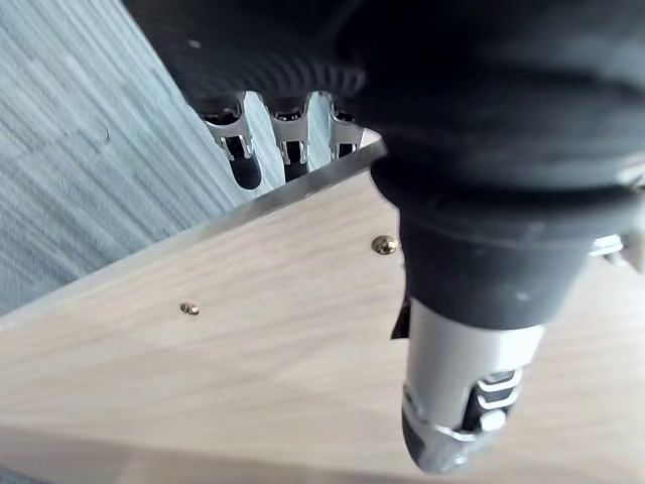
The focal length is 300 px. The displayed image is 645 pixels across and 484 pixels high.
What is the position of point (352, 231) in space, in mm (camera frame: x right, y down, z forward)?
(9, -8, 125)

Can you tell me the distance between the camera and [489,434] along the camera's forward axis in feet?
0.257

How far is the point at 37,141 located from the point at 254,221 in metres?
0.874

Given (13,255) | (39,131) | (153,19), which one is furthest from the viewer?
(39,131)

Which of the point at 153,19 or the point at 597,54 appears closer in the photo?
the point at 597,54

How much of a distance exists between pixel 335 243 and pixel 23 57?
104.1 centimetres

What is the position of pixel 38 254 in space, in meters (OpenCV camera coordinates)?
(-0.603, 0.008, 0.625)

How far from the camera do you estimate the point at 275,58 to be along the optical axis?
2.67 inches

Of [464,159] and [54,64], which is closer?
[464,159]

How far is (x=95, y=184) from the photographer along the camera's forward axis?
78.6 centimetres

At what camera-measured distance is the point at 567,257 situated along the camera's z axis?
5.0 centimetres

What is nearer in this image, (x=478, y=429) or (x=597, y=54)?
(x=597, y=54)

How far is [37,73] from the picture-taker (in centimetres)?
73.1

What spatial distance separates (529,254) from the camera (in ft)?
0.160

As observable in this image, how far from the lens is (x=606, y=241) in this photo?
13.6 centimetres

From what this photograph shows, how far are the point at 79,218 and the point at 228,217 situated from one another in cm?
80.4

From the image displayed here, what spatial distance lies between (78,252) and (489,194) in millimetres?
884

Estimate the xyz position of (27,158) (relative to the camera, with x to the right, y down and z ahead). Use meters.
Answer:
(-0.660, -0.199, 0.656)

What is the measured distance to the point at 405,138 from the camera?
5.3 centimetres

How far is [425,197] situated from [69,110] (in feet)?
3.483

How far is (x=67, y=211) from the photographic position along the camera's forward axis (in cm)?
70.1

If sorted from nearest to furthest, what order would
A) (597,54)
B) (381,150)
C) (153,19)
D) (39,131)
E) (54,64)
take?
(597,54) → (153,19) → (381,150) → (39,131) → (54,64)

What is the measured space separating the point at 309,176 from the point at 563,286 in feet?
0.315
